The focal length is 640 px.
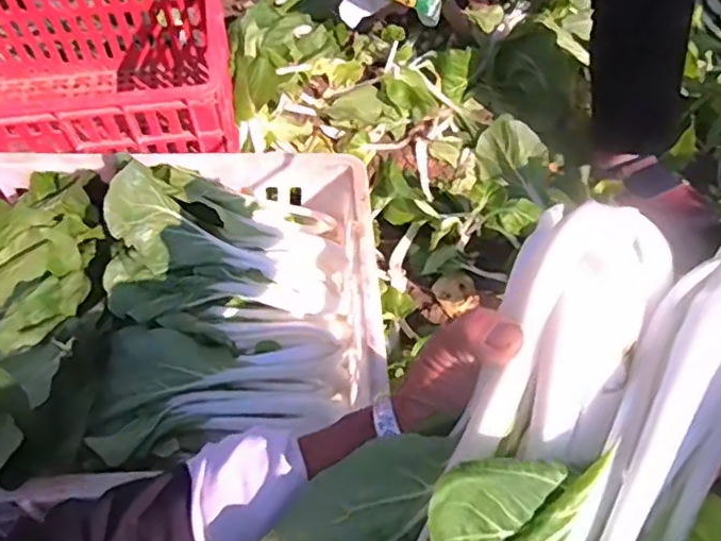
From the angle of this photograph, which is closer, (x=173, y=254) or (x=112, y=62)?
(x=173, y=254)

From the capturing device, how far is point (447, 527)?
0.791 ft

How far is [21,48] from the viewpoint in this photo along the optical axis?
3.379ft

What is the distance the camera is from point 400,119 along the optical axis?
44.29 inches

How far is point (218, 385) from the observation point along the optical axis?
22.68 inches

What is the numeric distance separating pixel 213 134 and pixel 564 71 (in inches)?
24.92

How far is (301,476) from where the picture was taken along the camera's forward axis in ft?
1.036

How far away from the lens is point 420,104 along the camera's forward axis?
3.690 feet

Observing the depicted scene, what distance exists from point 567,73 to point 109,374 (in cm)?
89.7

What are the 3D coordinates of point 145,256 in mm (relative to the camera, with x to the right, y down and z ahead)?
(-200, -13, 590)

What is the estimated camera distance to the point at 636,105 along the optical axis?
1.001 metres

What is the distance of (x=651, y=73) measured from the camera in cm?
96.1

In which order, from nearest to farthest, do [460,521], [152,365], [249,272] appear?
[460,521], [152,365], [249,272]

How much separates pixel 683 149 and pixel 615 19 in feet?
0.904

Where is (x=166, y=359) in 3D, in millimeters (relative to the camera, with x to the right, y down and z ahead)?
(-170, 77, 562)

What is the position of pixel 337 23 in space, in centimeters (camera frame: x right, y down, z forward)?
(-4.3, -46.4, 117.2)

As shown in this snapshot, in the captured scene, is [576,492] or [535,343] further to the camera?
[535,343]

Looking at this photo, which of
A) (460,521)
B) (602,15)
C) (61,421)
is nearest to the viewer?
(460,521)

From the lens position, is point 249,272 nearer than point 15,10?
Yes

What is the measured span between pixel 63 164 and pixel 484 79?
78.5cm

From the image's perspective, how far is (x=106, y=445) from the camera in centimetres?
51.8

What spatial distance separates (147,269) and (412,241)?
507mm

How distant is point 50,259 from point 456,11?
2.950 ft
